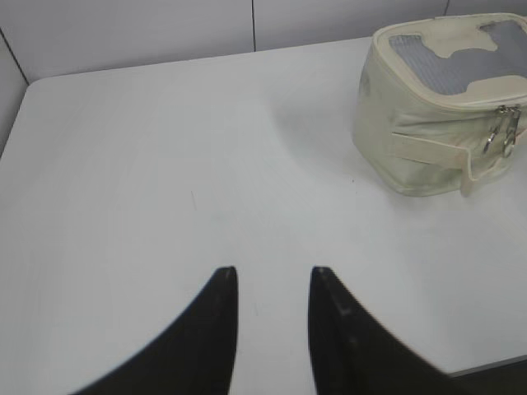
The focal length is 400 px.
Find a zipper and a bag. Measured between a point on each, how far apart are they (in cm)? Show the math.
Zipper: pixel (507, 115), depth ≈ 39.2 cm
Bag: pixel (440, 123), depth ≈ 40.0 cm
Gap across the image ≈ 6.1 cm
Depth gap = 40.0 - 39.2 = 0.8 cm
Straight-line distance = sqrt(gap across the image^2 + depth gap^2) = sqrt(6.1^2 + 0.8^2) = 6.2 cm
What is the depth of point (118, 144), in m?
0.563
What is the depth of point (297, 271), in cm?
41.2
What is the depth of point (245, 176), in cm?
51.0
